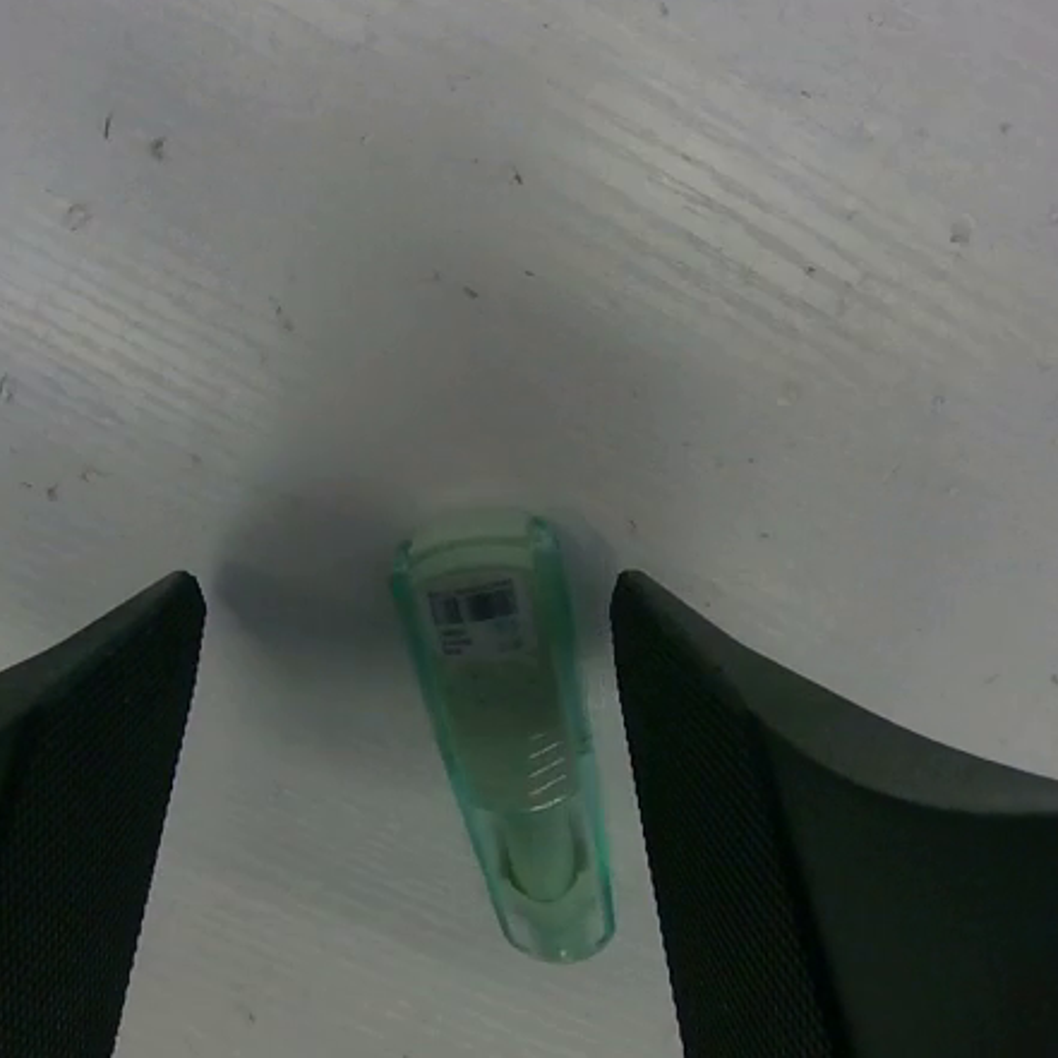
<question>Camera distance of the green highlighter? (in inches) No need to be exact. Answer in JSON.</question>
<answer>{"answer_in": 5}</answer>
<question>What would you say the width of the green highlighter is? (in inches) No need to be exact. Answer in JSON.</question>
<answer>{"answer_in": 1}</answer>
